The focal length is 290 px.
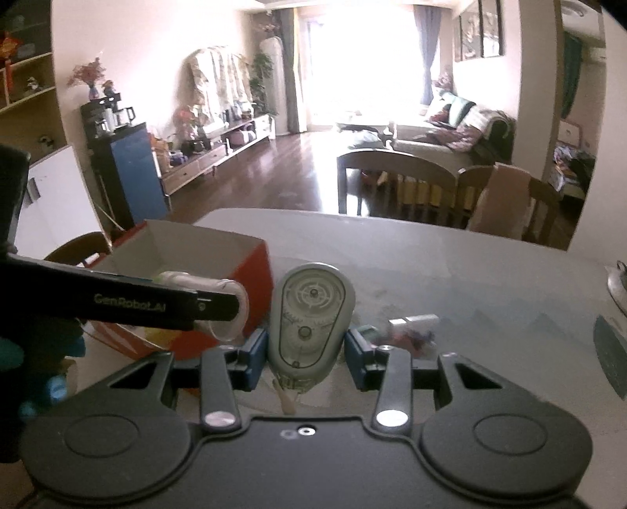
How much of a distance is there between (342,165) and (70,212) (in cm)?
180.0

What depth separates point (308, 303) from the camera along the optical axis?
0.498 feet

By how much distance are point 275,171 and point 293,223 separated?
9.012 feet

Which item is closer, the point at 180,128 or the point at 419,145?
the point at 419,145

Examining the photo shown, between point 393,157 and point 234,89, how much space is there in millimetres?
3382

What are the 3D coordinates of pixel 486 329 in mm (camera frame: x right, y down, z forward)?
(275, 92, 381)

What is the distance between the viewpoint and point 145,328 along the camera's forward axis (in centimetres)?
38.5

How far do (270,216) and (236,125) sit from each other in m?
3.352

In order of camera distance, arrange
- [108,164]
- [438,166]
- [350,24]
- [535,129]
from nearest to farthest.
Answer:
[438,166] → [535,129] → [108,164] → [350,24]

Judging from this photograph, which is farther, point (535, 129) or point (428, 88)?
point (428, 88)

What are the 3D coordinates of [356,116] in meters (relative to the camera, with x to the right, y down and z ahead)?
(0.620, -1.946, 3.330)

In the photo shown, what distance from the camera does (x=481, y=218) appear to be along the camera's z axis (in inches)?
37.23

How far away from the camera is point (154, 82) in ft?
7.358

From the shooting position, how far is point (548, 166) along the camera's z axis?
1.512m

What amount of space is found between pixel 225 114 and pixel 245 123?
11.77 inches

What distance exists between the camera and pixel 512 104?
4.748 feet

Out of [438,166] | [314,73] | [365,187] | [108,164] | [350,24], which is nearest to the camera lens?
[438,166]

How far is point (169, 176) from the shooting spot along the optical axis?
7.870 feet

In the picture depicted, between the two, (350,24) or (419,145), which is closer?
(419,145)

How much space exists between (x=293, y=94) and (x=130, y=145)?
322.4 cm

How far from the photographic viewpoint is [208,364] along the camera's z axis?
8.5 centimetres

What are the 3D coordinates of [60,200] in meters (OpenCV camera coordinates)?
(-1.639, -0.459, 1.385)

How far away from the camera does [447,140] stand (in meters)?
1.763
